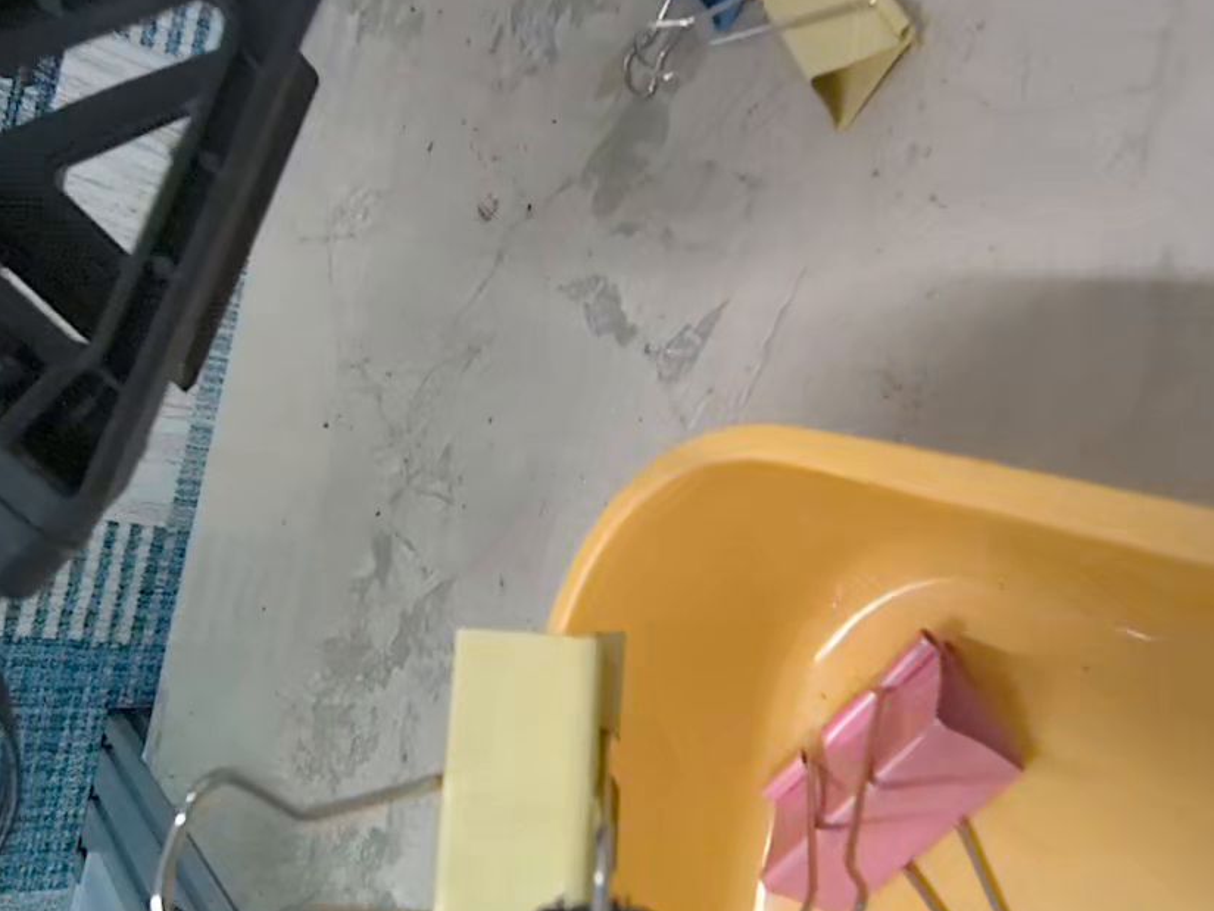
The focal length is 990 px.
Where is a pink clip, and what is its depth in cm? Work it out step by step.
Location: (918, 741)
Edges: (771, 890), (979, 695)
Apparent size = √((979 − 771)² + (890 − 695)²) = 285 px
Physical size ≈ 5.5 cm
Depth = focal length × physical size / apparent size = 990 × 5.5 / 285 = 19.1 cm
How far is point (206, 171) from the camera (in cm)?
14.1
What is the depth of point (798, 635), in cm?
21.6
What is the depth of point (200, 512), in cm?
54.5
